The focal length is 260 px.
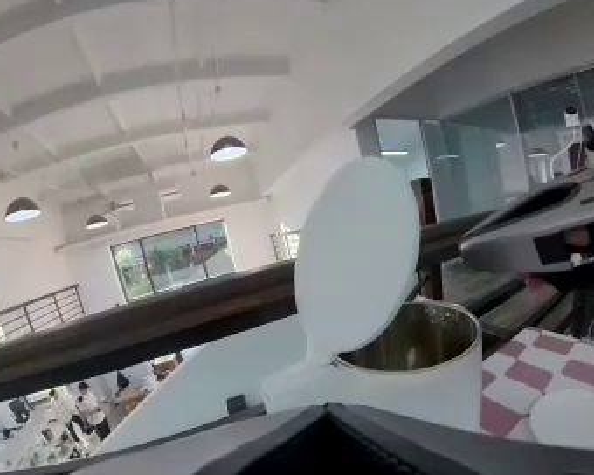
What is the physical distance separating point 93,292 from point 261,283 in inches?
268.73

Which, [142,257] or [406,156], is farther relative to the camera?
[142,257]

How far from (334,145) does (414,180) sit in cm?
168.0

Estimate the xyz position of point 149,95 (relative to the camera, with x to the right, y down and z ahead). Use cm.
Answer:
(-229.1, -224.5, 371.0)

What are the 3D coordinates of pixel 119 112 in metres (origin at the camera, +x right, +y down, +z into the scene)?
(-2.925, -2.117, 3.875)

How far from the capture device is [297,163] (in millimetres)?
4806

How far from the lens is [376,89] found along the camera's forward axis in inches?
91.86

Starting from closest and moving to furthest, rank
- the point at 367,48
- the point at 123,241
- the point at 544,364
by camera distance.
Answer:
the point at 544,364
the point at 367,48
the point at 123,241

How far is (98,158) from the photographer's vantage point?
15.383ft

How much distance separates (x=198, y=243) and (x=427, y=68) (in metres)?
5.45

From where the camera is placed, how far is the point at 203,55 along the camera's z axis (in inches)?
130.98

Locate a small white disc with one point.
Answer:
(579,419)

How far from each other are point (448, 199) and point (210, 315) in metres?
4.34

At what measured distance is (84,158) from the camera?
14.760 ft

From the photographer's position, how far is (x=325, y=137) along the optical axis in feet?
12.51

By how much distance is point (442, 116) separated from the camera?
11.913ft

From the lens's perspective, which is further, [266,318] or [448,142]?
[448,142]

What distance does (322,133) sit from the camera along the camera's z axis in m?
3.55
